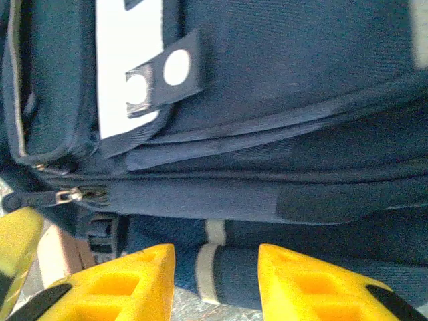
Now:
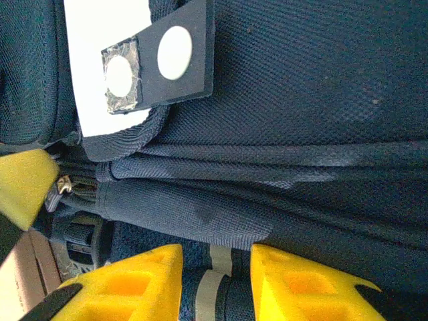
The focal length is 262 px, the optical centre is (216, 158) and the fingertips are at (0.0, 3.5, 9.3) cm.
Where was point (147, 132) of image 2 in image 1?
[156, 126]
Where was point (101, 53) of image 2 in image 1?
[125, 74]
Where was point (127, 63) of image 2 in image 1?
[143, 78]
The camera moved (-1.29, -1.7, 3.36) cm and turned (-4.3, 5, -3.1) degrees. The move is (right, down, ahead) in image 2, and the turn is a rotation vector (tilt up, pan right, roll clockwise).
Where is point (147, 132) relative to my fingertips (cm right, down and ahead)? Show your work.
Same point in image 1: (156, 126)
Lens distortion: small
With the camera's turn undone = (156, 126) rotated by (4.3, -5, 3.1) degrees = (133, 101)
Parallax in y = 101 − 132 = -31 px
Pixels from centre = 101 − 158 = -57 px
Depth = (focal length × move down − pixels from centre × move ahead) / parallax = (262 × (-1.7) − (-57) × 3.36) / (-31) = (-445.4 − (-191.52)) / (-31) = -253.88 / (-31) = 8.2 cm
Right of the camera = (x − centre x) × depth / focal length = (147 − 216) × 8.2 / 262 = -2.2 cm
Down from the camera = (y − centre y) × depth / focal length = (132 − 158) × 8.2 / 262 = -0.8 cm
Offset = (right, down, depth) − fingertips = (-2.2, -0.8, 8.2) − (0.0, 3.5, 9.3) = (-2.2, -4.3, -1.1) cm
Between the fingers? no
